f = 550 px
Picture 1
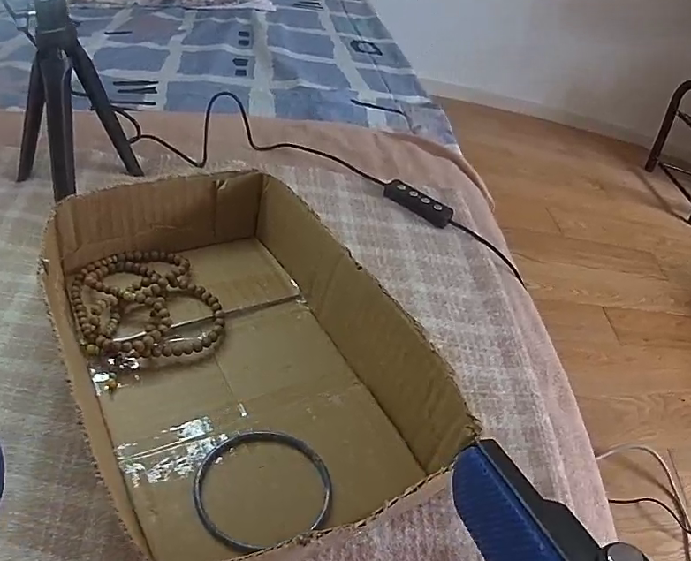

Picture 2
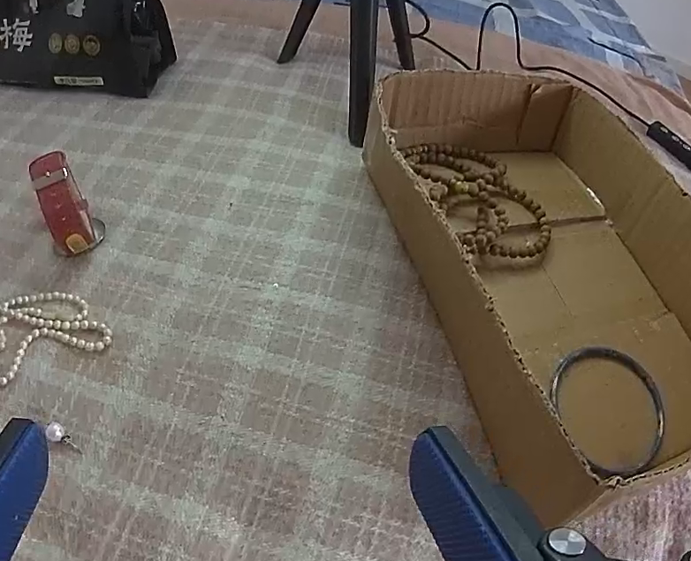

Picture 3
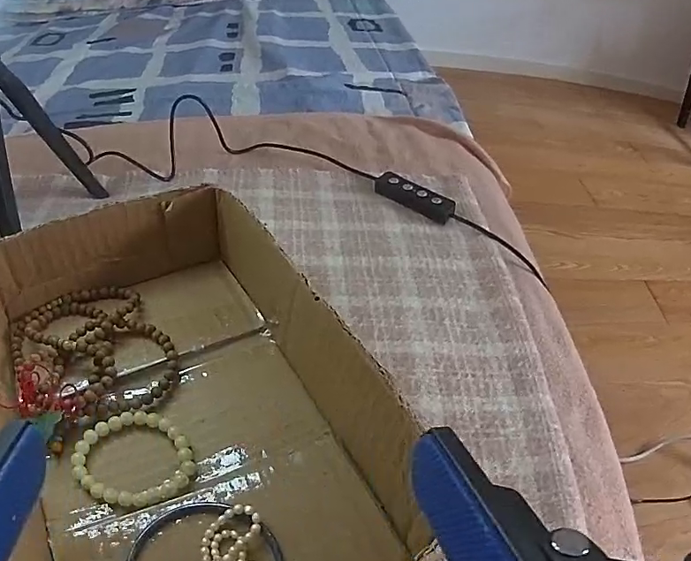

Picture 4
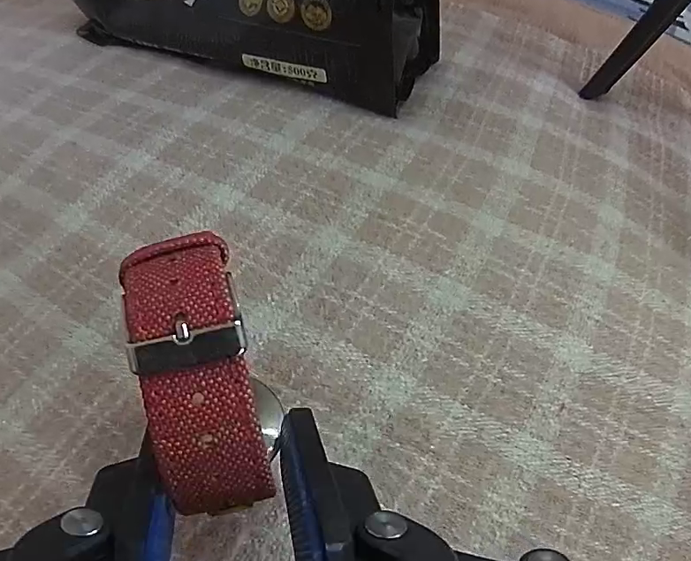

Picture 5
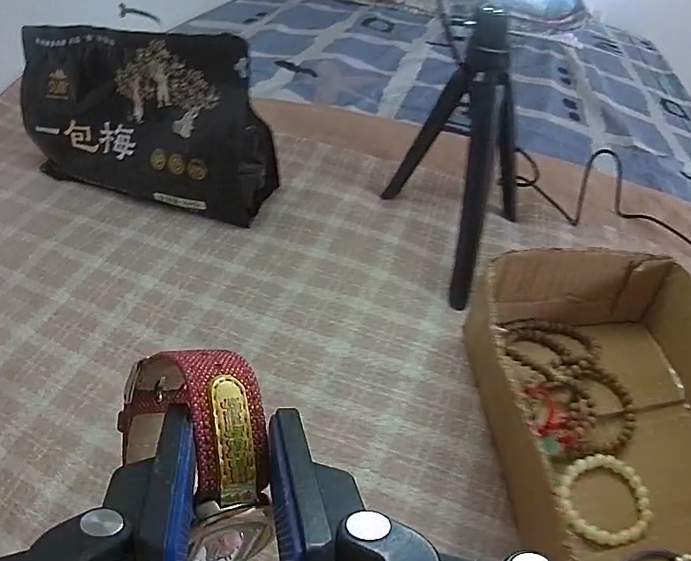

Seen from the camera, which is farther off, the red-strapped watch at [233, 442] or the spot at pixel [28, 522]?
the spot at pixel [28, 522]
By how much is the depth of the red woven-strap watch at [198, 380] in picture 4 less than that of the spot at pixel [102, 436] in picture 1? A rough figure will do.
16 centimeters
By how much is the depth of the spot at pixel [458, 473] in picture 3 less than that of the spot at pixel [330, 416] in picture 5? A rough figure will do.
21 centimeters
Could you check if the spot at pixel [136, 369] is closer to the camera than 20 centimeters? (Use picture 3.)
no
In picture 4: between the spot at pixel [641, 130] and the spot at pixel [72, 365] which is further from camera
the spot at pixel [641, 130]
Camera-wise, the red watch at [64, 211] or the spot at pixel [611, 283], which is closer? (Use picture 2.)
the red watch at [64, 211]
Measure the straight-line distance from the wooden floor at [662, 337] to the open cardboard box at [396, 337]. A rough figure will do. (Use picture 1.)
97 centimeters
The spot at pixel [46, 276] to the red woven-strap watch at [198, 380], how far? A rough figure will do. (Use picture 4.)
13 centimeters
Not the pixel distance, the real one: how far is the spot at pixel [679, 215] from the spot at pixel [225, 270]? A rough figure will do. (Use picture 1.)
164 centimeters
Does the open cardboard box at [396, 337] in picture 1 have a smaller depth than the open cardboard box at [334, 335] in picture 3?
no
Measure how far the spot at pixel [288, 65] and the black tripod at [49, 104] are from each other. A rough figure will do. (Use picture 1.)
52 centimeters
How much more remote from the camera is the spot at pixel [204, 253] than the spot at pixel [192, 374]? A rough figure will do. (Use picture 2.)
5 centimeters
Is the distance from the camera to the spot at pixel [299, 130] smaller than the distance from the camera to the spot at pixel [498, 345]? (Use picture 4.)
no
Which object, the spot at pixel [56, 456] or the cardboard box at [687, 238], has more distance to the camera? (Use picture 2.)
the cardboard box at [687, 238]
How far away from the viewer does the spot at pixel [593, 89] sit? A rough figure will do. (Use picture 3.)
166 centimeters
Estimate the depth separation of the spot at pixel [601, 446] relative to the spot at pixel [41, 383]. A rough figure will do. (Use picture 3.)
4 centimeters
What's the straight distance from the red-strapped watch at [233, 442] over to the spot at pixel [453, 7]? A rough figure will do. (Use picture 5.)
114 centimeters
